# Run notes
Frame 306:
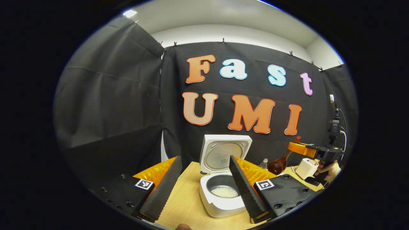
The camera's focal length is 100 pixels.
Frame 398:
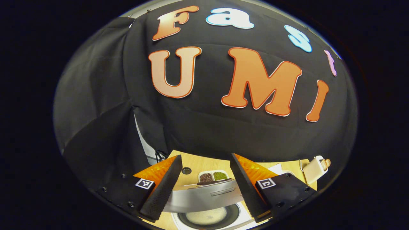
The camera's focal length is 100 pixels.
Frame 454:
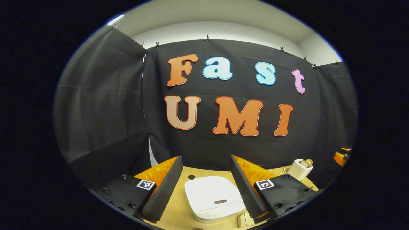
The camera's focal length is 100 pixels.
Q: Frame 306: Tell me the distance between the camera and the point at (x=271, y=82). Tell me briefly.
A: Estimated at 68.1 cm.
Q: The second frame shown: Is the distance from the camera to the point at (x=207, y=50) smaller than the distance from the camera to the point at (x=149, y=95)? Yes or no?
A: Yes.
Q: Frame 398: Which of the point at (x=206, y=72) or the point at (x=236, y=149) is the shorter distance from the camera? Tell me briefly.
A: Looks like the point at (x=206, y=72).
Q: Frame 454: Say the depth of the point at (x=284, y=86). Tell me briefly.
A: It's roughly 62.9 cm from the lens.
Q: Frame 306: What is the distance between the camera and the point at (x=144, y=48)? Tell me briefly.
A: I'd estimate 56.8 cm.
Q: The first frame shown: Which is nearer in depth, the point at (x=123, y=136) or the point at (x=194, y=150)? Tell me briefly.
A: The point at (x=123, y=136) is nearer the lens.
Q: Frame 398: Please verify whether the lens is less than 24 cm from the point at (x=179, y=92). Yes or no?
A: No.
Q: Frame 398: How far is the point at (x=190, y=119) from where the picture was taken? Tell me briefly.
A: Its depth is about 54.9 cm.
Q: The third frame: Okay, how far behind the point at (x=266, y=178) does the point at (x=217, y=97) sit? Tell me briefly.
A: I'd say 65.6 cm.
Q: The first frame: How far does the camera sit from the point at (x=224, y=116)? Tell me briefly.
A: I'd say 79.5 cm.
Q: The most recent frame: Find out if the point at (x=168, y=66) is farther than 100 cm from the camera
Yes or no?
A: No.
